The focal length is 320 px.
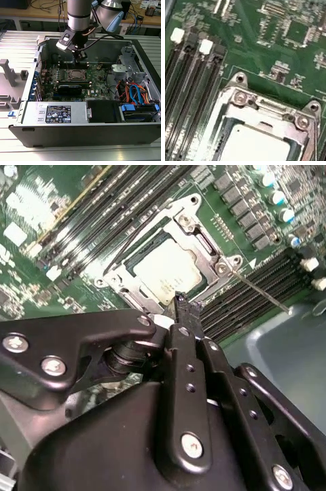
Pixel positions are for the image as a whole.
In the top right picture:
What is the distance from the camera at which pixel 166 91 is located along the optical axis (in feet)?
0.733

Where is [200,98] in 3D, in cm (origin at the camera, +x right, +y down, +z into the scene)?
(-3.1, 1.3, 22.5)

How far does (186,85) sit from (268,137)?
0.067m

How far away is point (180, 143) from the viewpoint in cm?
22.7

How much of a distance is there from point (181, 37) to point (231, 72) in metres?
0.044

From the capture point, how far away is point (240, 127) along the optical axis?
22.1 cm

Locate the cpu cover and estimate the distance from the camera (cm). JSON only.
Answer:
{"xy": [269, 109], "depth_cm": 22.3}

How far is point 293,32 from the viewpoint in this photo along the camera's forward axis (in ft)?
0.746

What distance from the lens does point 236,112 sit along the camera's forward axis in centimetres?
22.2

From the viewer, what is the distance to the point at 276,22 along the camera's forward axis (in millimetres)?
227

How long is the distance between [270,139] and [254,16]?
8.6 cm

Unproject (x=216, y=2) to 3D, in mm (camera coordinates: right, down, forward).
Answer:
(-21, -56, 224)

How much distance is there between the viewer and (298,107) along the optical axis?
9.04 inches

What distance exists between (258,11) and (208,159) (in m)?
0.110

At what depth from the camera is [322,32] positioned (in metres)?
0.228
